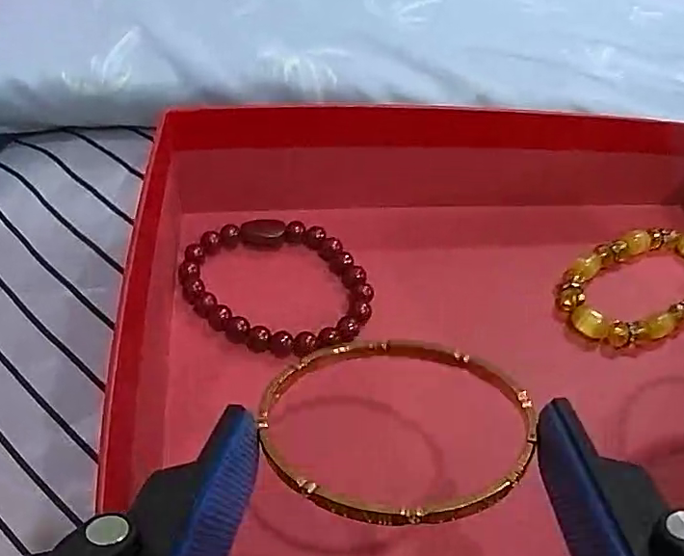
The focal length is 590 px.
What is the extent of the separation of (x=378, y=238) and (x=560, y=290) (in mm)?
71

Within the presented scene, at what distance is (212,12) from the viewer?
0.840 ft

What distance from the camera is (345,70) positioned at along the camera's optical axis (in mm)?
233

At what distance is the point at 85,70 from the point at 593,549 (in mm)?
247

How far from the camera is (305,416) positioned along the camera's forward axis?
0.575 feet

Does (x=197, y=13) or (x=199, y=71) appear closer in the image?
(x=199, y=71)

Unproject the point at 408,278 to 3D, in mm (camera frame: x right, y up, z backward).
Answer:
(24, 0, -212)

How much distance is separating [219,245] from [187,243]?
0.012m

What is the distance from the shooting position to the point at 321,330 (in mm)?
196

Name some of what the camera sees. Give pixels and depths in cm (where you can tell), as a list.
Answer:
- plain gold bangle [400,443]
- red tray [128,297]: 14.1 cm

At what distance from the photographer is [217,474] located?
94mm

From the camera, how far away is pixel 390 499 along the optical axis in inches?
6.29

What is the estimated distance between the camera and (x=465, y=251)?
22.2cm

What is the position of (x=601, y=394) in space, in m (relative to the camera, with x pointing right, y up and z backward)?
(0.088, -0.040, -0.185)

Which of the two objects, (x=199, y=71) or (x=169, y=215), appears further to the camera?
(x=199, y=71)

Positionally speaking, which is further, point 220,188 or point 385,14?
point 385,14

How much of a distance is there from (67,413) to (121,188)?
10.2 cm

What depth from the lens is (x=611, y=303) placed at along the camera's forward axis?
0.210 m
